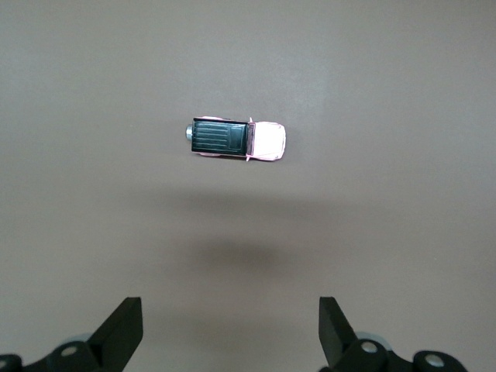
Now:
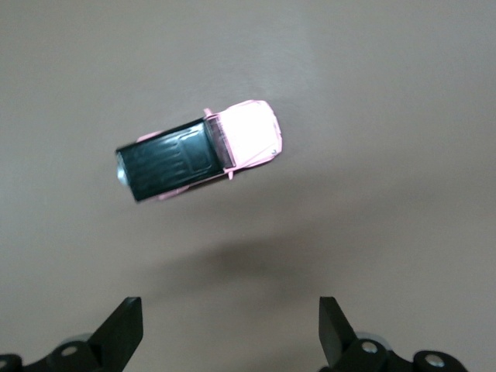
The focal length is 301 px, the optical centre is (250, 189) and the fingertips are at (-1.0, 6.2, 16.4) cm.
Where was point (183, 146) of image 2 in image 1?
[230, 132]
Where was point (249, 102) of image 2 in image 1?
[275, 124]
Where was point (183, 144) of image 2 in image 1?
[231, 131]
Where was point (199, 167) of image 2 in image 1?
[234, 147]
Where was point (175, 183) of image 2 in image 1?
[216, 150]
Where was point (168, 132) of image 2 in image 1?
[226, 121]
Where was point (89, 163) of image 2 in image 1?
[167, 115]
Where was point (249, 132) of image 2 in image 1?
[267, 140]
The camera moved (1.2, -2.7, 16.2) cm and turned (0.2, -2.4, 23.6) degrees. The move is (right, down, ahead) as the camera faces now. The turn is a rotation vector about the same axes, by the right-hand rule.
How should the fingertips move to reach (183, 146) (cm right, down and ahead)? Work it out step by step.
In image 1: (230, 132)
Lens distortion: small
Corrected for the turn = (230, 132) rotated by (-0.2, 2.4, -23.6) degrees = (221, 143)
Disparity in x = 221 - 183 = 38 px
Pixels from centre = 221 - 250 = -29 px
Depth = (focal length · move right - pixels from centre · move ahead) / disparity = (301 · 1.2 - (-29) · 16.2) / 38 = (361.2 - (-469.8)) / 38 = 831 / 38 = 21.9 cm
Right of the camera = (x - centre x) · depth / focal length = (183 - 250) · 21.9 / 301 = -4.9 cm
Down from the camera = (y - centre y) · depth / focal length = (146 - 189) · 21.9 / 301 = -3.1 cm
From the fingertips = (right, down, depth) - fingertips = (-4.9, -3.1, 21.9) - (-1.0, 6.2, 16.4) = (-3.9, -9.3, 5.5) cm
Between the fingers? no
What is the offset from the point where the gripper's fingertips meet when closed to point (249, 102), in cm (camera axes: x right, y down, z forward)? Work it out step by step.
In image 1: (275, 124)
Lens distortion: small, but there's too little parallax to triangulate reliably
Depth ≈ 23.8 cm
Right of the camera = (x - centre x) · depth / focal length = (249 - 250) · 23.8 / 301 = -0.1 cm
Down from the camera = (y - centre y) · depth / focal length = (102 - 189) · 23.8 / 301 = -6.9 cm
From the fingertips = (right, down, depth) - fingertips = (-0.1, -6.9, 23.8) - (-1.0, 6.2, 16.4) = (0.9, -13.1, 7.4) cm
Between the fingers? no
